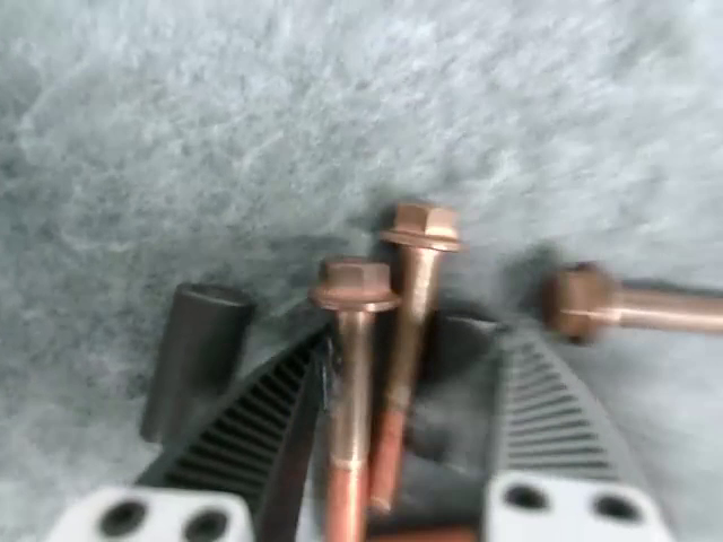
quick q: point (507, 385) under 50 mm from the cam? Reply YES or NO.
NO
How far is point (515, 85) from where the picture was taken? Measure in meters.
0.119 m
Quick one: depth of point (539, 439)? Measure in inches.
3.1 in
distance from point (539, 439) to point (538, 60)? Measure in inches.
3.4 in
